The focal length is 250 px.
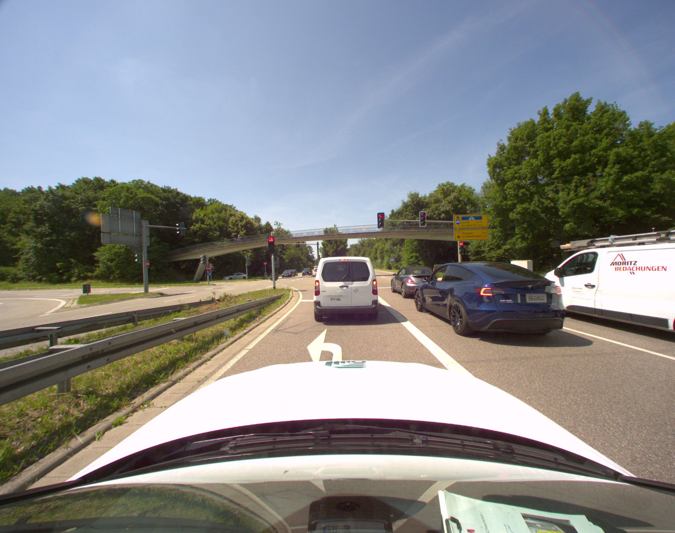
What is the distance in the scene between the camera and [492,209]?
25.7 metres

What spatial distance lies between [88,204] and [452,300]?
6675 cm

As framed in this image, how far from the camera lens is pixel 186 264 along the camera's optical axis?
5639cm

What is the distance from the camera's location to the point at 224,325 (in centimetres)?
631

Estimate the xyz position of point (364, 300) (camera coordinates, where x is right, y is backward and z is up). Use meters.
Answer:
(0.60, -6.75, -0.93)

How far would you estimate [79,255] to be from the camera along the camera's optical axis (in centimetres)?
4642

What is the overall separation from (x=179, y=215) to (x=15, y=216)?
3198 centimetres

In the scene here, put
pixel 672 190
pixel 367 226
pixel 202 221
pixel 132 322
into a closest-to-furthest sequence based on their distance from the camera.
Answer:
pixel 132 322 < pixel 672 190 < pixel 367 226 < pixel 202 221

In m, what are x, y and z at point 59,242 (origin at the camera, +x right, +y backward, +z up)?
(-50.78, -45.31, 3.92)

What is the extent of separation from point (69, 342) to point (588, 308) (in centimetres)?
1190

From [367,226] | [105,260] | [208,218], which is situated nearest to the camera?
[367,226]

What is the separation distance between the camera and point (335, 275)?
27.4ft

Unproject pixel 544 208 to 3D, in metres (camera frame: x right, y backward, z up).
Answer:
(15.68, -19.58, 4.30)

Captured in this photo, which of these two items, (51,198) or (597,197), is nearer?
(597,197)

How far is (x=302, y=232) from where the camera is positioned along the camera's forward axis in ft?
129

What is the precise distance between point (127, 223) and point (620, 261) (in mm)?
25988

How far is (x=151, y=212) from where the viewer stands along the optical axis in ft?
162

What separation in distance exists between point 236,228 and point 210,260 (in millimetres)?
11731

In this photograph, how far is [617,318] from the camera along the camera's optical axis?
567cm

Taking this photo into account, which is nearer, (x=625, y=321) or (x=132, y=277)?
(x=625, y=321)

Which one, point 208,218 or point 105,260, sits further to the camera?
point 208,218

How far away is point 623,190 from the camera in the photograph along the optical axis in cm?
1642

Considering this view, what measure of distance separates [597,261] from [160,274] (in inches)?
2164
